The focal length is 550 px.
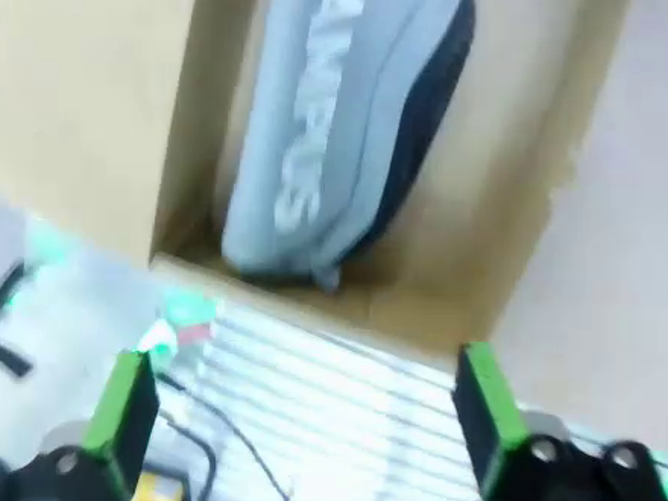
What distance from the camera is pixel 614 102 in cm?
28.3

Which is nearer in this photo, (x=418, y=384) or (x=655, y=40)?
(x=655, y=40)

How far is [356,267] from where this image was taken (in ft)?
1.14

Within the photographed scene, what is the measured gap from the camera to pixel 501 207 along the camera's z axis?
31.6cm

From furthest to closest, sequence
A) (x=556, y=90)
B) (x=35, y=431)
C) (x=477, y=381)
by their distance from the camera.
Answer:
1. (x=35, y=431)
2. (x=556, y=90)
3. (x=477, y=381)

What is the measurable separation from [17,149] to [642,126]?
0.37 m

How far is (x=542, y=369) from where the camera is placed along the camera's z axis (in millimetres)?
358

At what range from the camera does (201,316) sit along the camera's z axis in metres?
0.55

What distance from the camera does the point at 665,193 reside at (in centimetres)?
29.8

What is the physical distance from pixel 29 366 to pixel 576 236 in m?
0.41

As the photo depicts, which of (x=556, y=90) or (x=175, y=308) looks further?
(x=175, y=308)

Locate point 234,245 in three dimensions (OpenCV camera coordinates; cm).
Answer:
(-4.9, -0.2, 27.0)

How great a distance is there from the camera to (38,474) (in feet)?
0.30

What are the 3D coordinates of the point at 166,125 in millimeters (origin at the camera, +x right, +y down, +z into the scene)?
(-79, -59, 246)

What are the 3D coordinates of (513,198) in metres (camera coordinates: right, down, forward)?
(0.103, -0.029, 0.300)

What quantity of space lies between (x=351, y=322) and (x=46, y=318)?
1.024 feet

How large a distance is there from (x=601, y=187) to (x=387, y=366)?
30.6 cm

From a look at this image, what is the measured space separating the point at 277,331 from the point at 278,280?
0.862ft

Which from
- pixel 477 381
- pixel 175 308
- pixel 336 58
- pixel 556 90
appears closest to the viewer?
pixel 477 381

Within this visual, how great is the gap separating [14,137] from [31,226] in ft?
1.01

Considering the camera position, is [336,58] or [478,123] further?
[478,123]

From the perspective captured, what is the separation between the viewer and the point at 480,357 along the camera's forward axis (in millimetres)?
132

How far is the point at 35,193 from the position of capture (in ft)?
0.94
